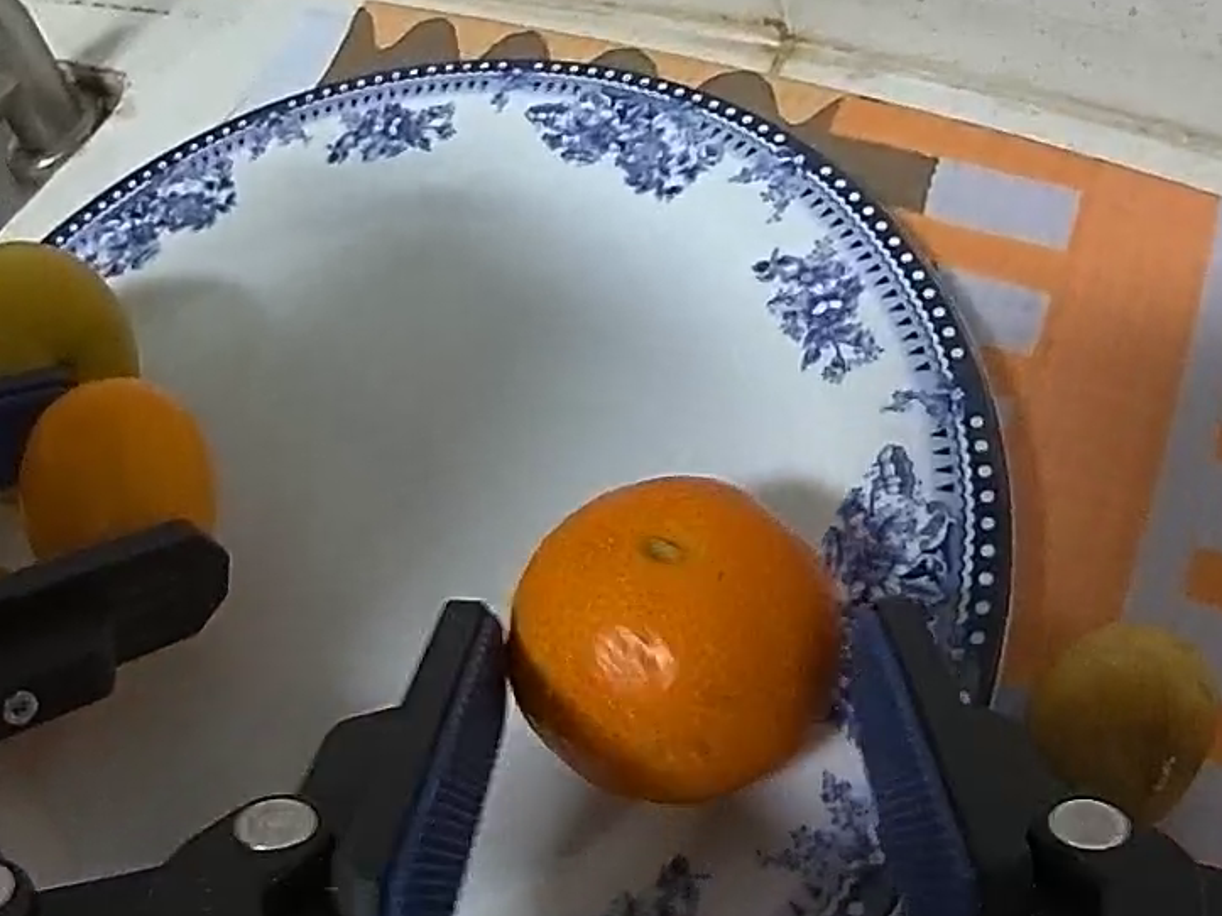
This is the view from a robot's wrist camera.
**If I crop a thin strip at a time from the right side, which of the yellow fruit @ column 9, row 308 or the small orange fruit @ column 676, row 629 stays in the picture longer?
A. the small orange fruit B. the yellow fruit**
B. the yellow fruit

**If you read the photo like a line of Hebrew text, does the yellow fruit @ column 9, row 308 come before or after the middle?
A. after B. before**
A. after

